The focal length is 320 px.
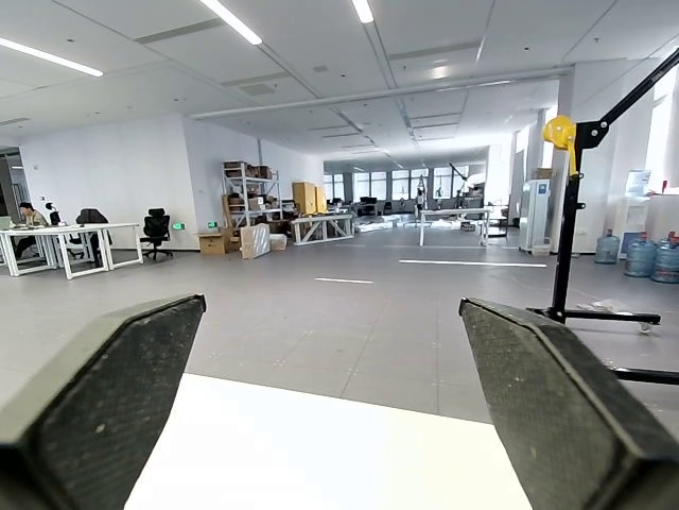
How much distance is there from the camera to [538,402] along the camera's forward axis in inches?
2.63

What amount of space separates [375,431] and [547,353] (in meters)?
0.381

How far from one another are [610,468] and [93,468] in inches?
3.67

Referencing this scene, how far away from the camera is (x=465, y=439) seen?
0.383 metres

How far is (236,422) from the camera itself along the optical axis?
1.411 feet

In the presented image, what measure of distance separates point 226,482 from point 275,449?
6.1 cm

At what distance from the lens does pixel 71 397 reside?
0.053m

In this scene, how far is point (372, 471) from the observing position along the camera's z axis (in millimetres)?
346

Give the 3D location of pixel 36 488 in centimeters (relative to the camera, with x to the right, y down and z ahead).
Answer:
(-4.6, 3.2, 4.7)

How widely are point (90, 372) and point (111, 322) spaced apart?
1.3 cm

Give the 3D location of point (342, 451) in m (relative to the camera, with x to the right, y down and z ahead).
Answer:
(0.003, 0.201, 0.375)

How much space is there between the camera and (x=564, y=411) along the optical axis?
6.0 centimetres

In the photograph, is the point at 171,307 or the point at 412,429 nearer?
the point at 171,307

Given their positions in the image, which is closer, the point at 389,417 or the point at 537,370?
the point at 537,370

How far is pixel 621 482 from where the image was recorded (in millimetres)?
58

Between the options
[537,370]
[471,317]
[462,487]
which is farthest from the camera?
[462,487]

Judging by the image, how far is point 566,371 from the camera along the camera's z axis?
0.060 meters

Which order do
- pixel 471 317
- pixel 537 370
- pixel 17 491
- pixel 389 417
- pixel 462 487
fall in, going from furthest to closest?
pixel 389 417 → pixel 462 487 → pixel 471 317 → pixel 537 370 → pixel 17 491

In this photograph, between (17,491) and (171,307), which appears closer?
(17,491)

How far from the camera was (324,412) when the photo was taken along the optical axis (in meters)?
0.441

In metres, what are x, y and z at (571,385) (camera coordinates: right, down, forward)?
(0.042, 0.019, 0.059)

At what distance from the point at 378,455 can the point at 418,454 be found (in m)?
0.045

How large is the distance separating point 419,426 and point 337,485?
0.426 feet
